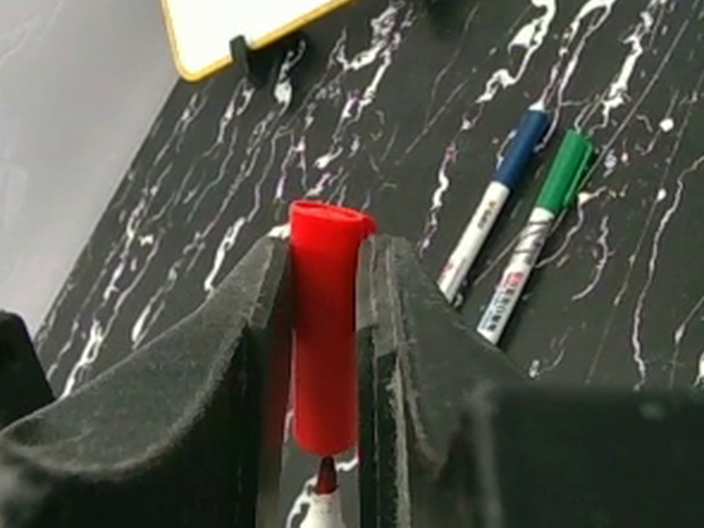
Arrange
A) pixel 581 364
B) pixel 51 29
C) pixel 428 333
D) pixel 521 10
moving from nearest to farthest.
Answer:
pixel 428 333
pixel 581 364
pixel 521 10
pixel 51 29

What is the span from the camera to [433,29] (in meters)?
0.57

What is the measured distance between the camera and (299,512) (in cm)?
46.5

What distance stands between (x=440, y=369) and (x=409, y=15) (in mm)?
533

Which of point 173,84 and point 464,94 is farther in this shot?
point 173,84

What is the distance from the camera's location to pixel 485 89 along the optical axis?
50.6 cm

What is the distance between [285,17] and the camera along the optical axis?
0.64 m

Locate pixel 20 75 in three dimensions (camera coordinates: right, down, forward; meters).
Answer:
(-0.269, -0.153, 0.755)

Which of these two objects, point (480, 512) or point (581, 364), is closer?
point (480, 512)

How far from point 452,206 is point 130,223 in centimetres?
34.1

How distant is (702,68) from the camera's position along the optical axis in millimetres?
406

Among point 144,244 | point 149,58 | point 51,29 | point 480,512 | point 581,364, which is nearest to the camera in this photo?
point 480,512

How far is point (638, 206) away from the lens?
15.67 inches

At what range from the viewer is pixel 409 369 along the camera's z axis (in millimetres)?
90

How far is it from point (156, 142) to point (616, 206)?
46.7 cm

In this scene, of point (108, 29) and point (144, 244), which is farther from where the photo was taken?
point (108, 29)

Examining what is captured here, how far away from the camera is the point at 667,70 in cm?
42.0

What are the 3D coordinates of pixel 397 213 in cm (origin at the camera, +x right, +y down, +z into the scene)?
(2.5, -2.8, 51.1)

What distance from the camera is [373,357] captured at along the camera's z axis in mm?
95

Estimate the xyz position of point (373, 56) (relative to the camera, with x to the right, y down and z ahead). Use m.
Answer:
(0.014, -0.135, 0.601)

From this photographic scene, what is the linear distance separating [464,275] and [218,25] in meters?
0.34

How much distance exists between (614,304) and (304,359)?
263 millimetres

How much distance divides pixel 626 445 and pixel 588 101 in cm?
43.6
